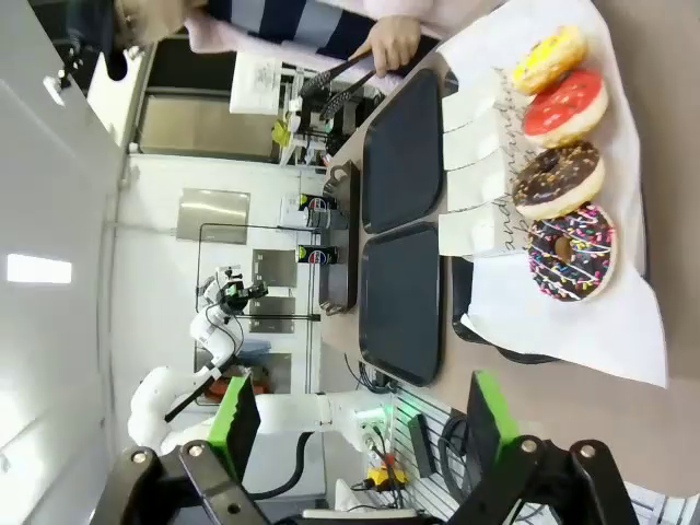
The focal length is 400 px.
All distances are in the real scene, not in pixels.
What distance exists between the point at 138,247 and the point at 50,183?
3.838ft

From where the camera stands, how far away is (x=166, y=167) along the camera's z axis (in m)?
3.044

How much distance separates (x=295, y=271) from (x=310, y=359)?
0.757 meters

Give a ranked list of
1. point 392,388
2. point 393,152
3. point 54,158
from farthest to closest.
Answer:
point 54,158 > point 392,388 > point 393,152

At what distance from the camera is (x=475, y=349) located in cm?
49.8

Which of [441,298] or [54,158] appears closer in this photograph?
[441,298]

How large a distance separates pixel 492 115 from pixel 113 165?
10.508 ft

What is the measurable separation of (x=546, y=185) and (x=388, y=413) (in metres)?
0.864

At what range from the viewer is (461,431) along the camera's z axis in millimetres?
706

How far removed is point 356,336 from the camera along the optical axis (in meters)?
0.921

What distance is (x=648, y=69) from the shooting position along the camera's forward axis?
24.8 cm

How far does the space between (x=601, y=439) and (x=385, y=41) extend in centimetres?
64.9

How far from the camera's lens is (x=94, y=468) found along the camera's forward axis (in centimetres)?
238.7

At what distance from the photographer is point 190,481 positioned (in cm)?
8.7

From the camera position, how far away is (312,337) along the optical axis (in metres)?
3.308

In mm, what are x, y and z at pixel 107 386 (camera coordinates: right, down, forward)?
(-2033, 972, 2784)

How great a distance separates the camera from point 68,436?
2.065m

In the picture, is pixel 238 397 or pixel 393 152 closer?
pixel 238 397

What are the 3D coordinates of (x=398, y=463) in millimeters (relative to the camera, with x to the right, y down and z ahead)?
(126, 508, 957)

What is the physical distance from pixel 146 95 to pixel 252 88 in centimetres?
162.3

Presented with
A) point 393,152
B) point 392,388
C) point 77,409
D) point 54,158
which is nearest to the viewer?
point 393,152

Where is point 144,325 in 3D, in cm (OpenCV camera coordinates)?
(-172.3, 46.0, 299.3)

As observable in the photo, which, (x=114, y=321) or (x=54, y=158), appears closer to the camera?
(x=54, y=158)
